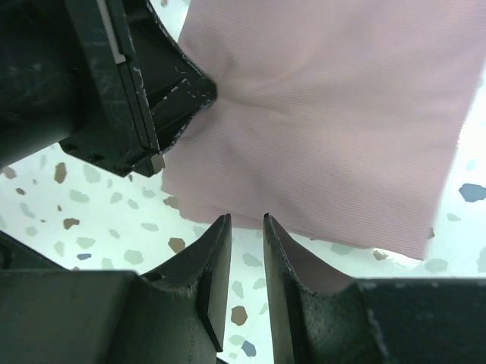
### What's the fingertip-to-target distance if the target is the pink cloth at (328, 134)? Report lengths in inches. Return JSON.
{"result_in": 3.8}

